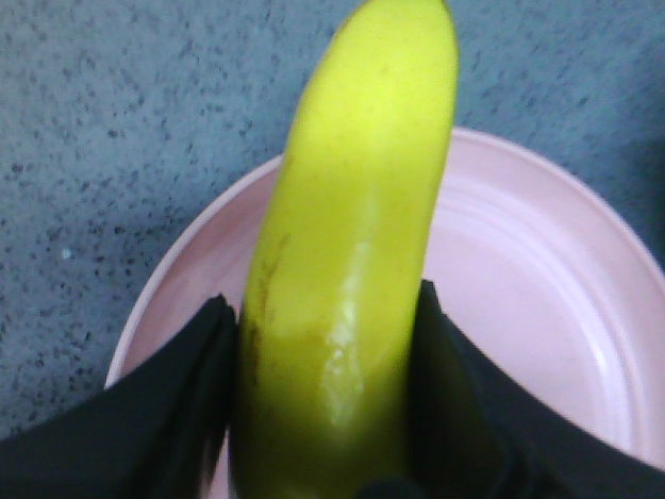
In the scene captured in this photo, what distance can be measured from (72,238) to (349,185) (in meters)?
0.11

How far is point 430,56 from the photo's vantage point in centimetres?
11.2

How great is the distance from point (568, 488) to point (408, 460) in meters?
0.05

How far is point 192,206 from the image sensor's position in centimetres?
18.3

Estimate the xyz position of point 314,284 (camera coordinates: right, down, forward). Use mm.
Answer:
(-4, 7, 102)

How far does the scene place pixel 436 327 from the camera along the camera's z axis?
107 millimetres

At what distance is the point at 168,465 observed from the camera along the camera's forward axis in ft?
0.25

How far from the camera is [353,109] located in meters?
0.11

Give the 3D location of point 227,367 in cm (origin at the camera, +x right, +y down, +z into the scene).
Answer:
(-2.1, 2.4, 10.7)

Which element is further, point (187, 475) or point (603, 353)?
point (603, 353)

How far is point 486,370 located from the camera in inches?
3.66

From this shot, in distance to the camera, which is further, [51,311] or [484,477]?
[51,311]

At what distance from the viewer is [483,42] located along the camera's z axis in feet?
0.73

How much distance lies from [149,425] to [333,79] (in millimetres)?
76

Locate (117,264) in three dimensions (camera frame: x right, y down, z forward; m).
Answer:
(-0.071, 0.005, 0.174)

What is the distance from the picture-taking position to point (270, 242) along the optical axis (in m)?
0.11

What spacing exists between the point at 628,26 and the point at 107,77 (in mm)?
230

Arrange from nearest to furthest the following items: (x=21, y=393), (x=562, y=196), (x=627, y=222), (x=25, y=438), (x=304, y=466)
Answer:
(x=25, y=438)
(x=304, y=466)
(x=21, y=393)
(x=562, y=196)
(x=627, y=222)

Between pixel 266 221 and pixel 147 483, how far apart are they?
5.8 cm

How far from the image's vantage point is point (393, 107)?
10.7 centimetres

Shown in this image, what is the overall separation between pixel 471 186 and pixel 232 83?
9.7 centimetres

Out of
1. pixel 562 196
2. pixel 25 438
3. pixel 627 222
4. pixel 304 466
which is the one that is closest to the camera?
pixel 25 438

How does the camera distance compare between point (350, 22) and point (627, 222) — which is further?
point (627, 222)
